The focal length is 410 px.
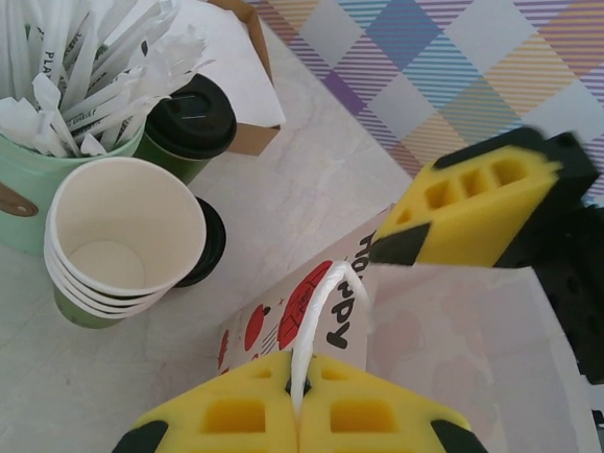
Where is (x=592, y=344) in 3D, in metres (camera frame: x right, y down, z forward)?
(0.107, 0.043, 0.151)

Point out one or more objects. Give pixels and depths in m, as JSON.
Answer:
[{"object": "coffee cup", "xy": [182, 126], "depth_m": 0.329}, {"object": "cutlery cup", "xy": [4, 194], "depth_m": 0.267}]

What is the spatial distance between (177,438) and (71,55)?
0.266 meters

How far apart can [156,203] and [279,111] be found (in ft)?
0.829

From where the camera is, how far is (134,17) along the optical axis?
250 mm

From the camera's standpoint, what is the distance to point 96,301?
0.242m

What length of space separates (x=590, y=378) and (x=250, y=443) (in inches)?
5.97

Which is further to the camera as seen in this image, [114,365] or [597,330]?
[114,365]

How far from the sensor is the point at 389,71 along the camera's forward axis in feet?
2.226

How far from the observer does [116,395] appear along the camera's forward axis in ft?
1.101

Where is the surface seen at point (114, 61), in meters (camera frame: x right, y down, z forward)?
(-0.120, -0.105, 0.256)

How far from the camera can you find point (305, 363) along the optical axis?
7.9 centimetres

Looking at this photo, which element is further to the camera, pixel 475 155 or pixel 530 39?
pixel 530 39

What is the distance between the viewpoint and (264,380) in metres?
0.076

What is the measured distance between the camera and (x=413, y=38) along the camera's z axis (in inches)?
24.83

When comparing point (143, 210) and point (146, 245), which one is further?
point (146, 245)

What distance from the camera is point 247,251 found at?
0.461 meters

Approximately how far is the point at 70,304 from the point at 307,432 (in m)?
0.275
